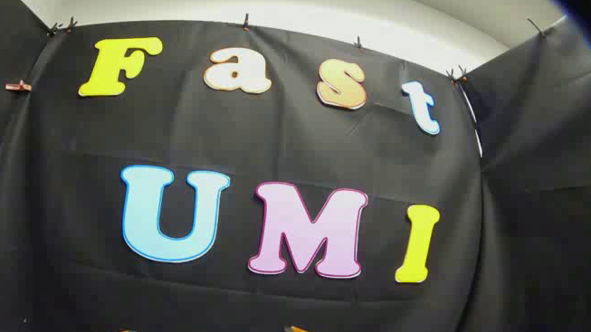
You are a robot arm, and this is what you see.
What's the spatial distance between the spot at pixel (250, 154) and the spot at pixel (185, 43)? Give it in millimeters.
714 millimeters
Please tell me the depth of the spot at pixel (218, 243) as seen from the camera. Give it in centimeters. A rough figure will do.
98 centimeters
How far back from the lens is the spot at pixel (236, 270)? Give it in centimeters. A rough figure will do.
96 centimeters
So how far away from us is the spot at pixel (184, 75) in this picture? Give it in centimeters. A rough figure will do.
118 centimeters
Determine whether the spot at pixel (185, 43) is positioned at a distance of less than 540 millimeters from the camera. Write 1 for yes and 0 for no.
0
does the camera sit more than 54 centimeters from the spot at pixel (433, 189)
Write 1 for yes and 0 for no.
1
